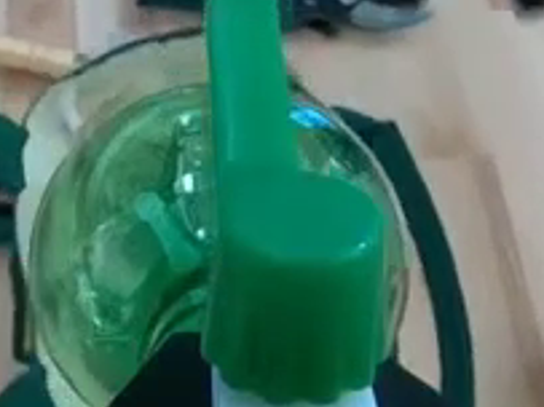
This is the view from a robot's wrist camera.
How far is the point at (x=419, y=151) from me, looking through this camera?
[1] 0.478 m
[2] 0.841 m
1
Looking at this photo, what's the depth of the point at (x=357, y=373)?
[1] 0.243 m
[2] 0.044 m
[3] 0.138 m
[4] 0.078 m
4
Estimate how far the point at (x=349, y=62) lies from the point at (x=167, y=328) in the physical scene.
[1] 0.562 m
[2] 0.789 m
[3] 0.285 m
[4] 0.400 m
4
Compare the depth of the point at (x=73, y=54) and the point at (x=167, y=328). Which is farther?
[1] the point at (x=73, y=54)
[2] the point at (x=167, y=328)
1
